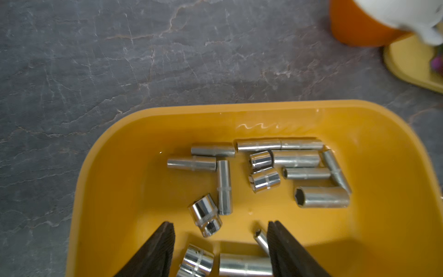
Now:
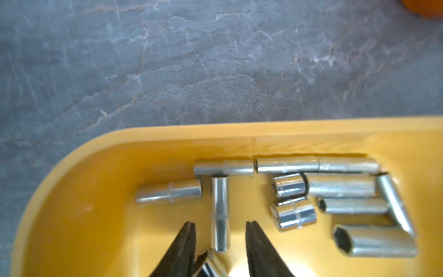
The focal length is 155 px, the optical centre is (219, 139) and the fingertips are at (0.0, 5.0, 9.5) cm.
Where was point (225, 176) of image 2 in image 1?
[214, 156]
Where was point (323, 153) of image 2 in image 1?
[284, 137]
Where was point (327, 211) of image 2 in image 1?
[288, 177]
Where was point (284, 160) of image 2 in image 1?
[256, 141]
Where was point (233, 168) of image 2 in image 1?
[220, 150]
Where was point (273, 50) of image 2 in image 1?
[247, 67]
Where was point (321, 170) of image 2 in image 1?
[283, 148]
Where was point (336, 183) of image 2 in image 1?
[293, 156]
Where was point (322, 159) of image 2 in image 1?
[283, 140]
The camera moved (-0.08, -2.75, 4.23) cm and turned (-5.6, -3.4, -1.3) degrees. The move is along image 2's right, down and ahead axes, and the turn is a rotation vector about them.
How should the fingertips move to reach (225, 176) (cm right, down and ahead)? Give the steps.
Same point in image 1: (214, 156)
Lens distortion: small
Without the rotation = (214, 156) rotated by (5.6, 3.4, 1.3) degrees = (223, 141)
Parallax in y = 141 − 176 = -35 px
Pixels from centre = 141 − 139 = 2 px
Depth = (focal length × move down − pixels from centre × move ahead) ÷ parallax = (155 × (-2.75) − 2 × 4.23) ÷ (-35) = (-426.25 − 8.46) ÷ (-35) = -434.71 ÷ (-35) = 12.4 cm
Right of the camera ≈ 0.5 cm
Down from the camera ≈ 2.7 cm
From the fingertips = (right, down, depth) − fingertips = (0.5, 2.7, 12.4) − (0.0, 5.0, 9.5) = (0.5, -2.3, 2.9) cm
If I closed now, would that point be between the fingertips? no
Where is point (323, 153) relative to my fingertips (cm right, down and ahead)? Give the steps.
Same point in image 1: (284, 137)
Lens distortion: small
Without the rotation = (284, 137) rotated by (5.6, 3.4, 1.3) degrees = (296, 123)
Parallax in y = 123 − 153 = -30 px
Pixels from centre = 123 − 139 = -16 px
Depth = (focal length × move down − pixels from centre × move ahead) ÷ parallax = (155 × (-2.75) − (-16) × 4.23) ÷ (-30) = (-426.25 − (-67.68)) ÷ (-30) = -358.57 ÷ (-30) = 12.0 cm
Right of the camera = (x − centre x) × depth ÷ focal length = (323 − 219) × 12.0 ÷ 155 = 8.1 cm
Down from the camera = (y − centre y) × depth ÷ focal length = (153 − 139) × 12.0 ÷ 155 = 1.1 cm
From the fingertips = (right, down, depth) − fingertips = (8.1, 1.1, 12.0) − (0.0, 5.0, 9.5) = (8.1, -3.9, 2.5) cm
If I closed now, would that point be between the fingertips? no
